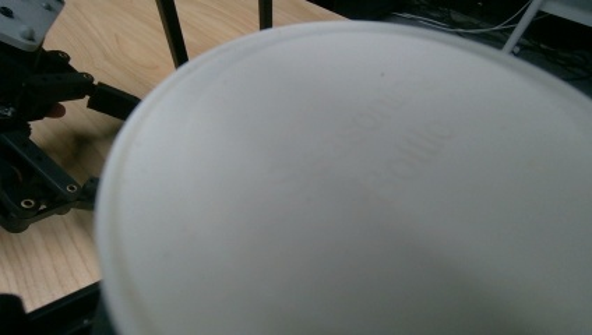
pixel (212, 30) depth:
363 millimetres
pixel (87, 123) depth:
259 millimetres
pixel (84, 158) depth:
235 millimetres
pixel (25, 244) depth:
185 millimetres
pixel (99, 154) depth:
240 millimetres
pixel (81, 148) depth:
241 millimetres
